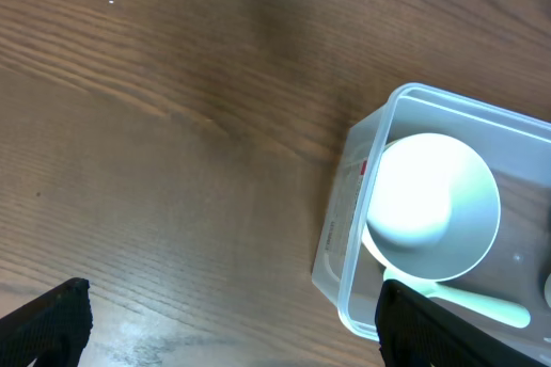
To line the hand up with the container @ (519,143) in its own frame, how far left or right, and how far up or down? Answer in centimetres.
Right by 24.2 cm and down by 3.0 cm.
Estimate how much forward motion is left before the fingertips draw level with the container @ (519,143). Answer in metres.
0.199 m.
